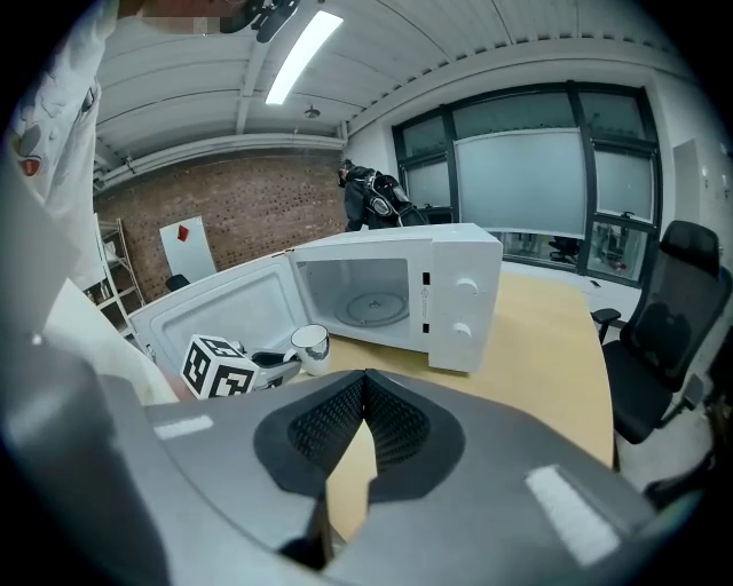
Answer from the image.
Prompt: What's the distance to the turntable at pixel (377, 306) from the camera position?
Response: About 51.0 centimetres.

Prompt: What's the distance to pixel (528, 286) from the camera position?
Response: About 54.3 centimetres.

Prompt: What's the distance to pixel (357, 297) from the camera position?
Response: About 58.7 centimetres.

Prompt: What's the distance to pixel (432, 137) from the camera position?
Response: About 201.1 centimetres.

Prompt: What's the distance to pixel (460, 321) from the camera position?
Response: About 25.2 centimetres.

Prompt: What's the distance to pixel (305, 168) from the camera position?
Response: About 262.2 centimetres.

